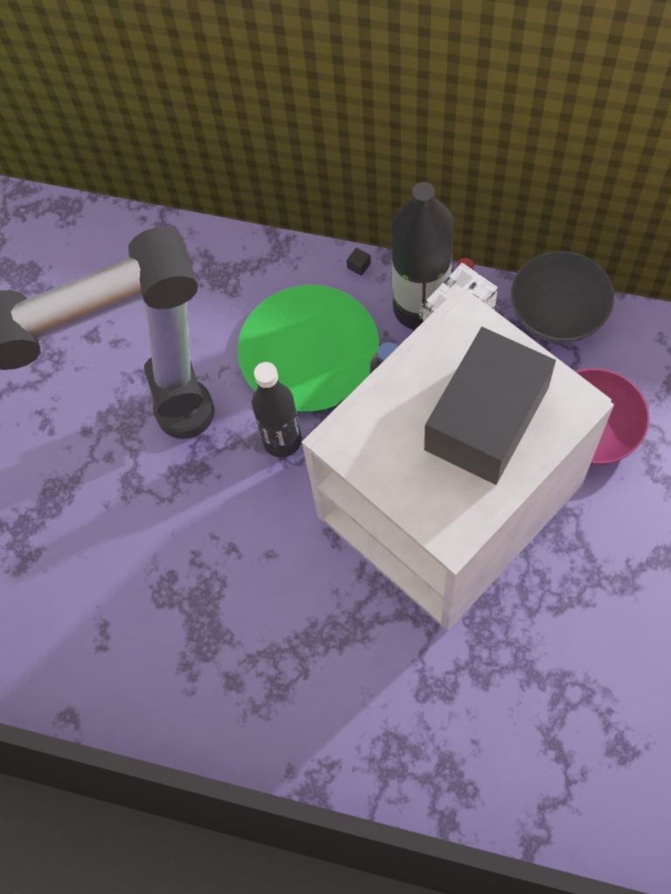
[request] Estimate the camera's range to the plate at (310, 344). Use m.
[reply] 1.82 m
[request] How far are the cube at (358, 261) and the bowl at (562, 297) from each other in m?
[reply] 0.33 m
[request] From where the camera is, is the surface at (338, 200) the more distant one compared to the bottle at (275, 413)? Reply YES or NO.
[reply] YES
